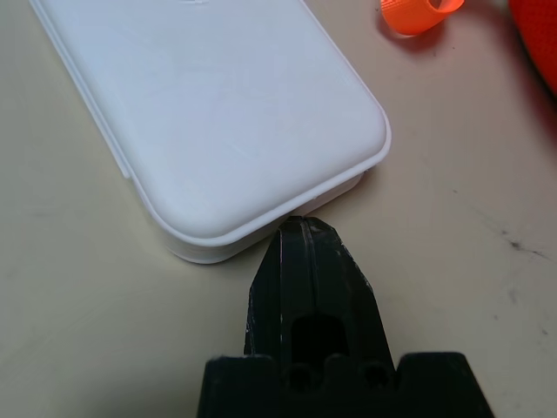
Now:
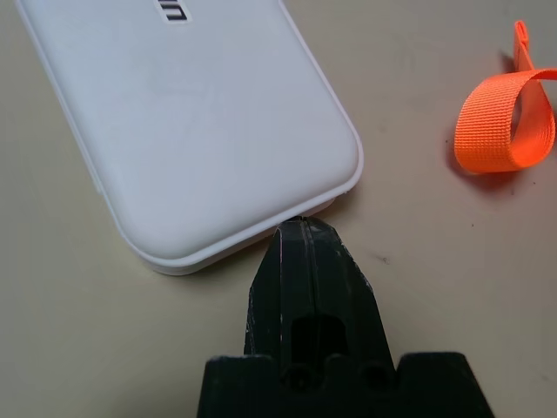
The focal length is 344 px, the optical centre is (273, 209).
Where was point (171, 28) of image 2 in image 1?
out of view
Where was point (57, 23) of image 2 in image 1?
out of view
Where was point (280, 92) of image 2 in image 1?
out of view
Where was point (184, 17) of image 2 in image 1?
out of view
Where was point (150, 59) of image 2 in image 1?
out of view
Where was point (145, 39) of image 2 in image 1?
out of view
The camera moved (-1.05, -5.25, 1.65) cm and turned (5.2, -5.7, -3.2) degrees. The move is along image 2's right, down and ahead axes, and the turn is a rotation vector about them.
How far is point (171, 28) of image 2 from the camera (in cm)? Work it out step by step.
Same point in image 1: out of view, so can't triangulate
Depth by eye ≈ 12.7 cm
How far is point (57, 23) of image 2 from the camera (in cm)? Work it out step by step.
Same point in image 1: out of view, so can't triangulate
Depth by eye ≈ 11.9 cm
